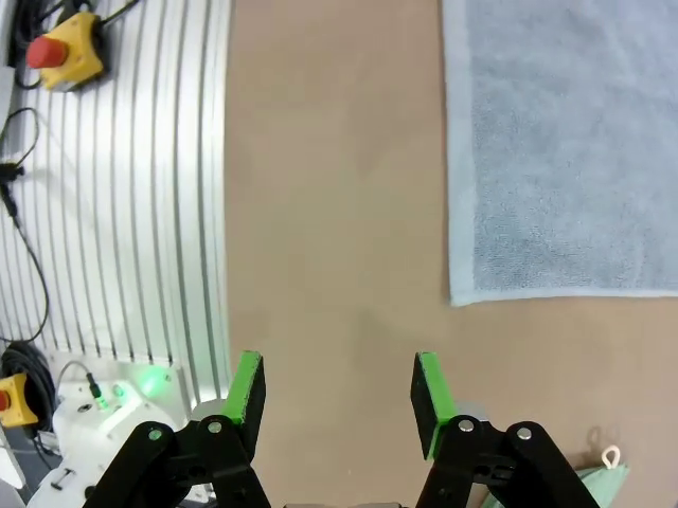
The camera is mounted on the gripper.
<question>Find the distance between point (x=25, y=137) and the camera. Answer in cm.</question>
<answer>That's 39.0 centimetres.</answer>
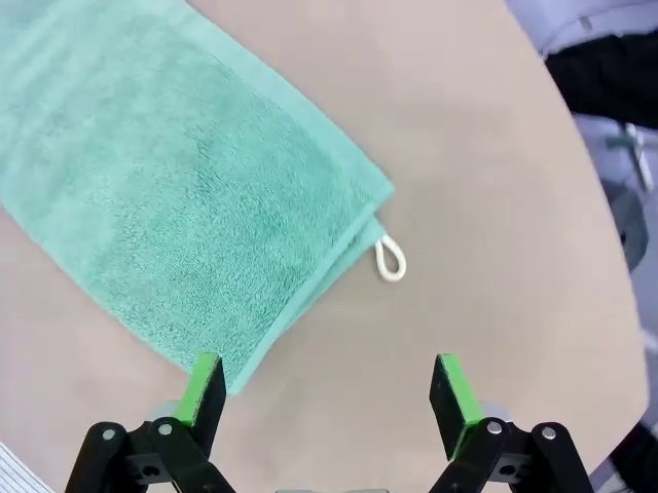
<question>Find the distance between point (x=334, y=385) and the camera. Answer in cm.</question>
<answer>That's 25.6 centimetres.</answer>
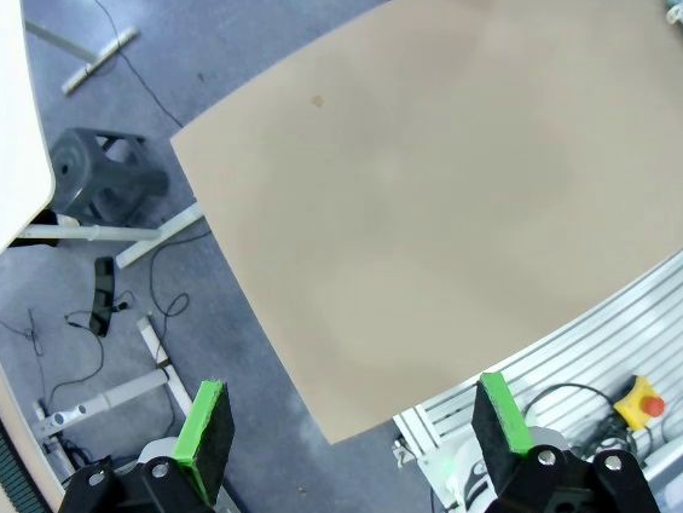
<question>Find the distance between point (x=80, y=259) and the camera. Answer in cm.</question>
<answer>That's 181.7 centimetres.</answer>
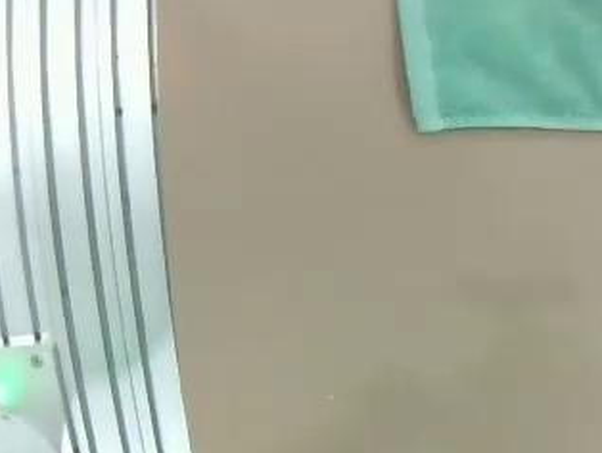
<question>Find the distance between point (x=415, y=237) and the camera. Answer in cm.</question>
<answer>That's 43.8 centimetres.</answer>
